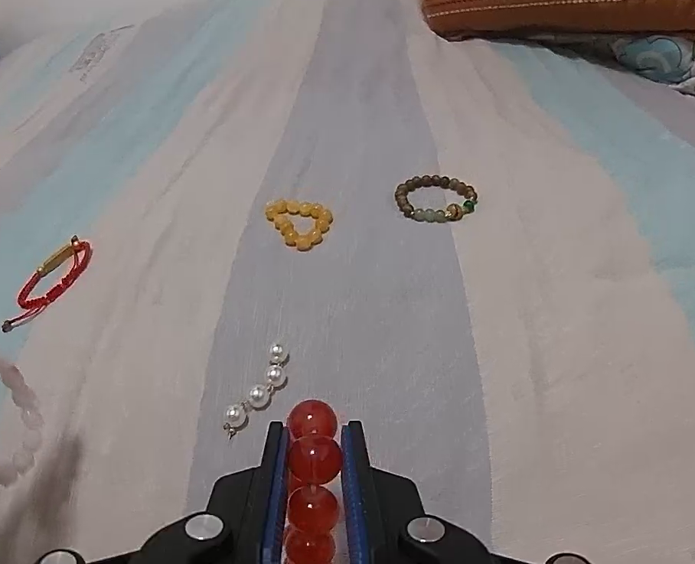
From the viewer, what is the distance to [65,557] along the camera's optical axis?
0.185ft

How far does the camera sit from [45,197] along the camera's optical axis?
0.43 metres

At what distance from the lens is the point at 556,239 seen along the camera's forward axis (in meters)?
0.31

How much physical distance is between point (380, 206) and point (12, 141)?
66.1 centimetres

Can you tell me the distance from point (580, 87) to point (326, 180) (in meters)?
0.41

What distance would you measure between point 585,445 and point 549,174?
0.806 feet

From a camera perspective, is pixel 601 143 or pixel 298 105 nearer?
pixel 601 143

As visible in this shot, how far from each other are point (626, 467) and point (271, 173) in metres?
0.35

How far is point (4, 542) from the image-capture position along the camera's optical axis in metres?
0.18

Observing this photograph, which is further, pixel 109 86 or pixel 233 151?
pixel 109 86

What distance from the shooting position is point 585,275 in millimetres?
280

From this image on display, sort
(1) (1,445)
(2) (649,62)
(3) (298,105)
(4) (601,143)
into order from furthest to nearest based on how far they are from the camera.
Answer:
(2) (649,62), (3) (298,105), (4) (601,143), (1) (1,445)

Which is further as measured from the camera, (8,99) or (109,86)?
(8,99)

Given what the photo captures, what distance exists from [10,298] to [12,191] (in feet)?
0.80

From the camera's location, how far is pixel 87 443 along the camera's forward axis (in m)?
0.22

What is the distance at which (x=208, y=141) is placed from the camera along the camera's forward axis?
18.55 inches

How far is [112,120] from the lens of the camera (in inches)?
22.89

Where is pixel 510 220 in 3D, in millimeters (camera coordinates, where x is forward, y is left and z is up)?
(327, -119, 46)

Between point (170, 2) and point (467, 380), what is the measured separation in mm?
1248

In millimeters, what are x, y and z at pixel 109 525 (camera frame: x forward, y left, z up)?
(188, 117, -118)

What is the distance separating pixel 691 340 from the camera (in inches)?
9.15

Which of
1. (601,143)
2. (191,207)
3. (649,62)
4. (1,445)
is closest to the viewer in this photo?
(1,445)

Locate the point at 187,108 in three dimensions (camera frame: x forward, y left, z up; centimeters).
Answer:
(56.4, 20.5, 23.2)
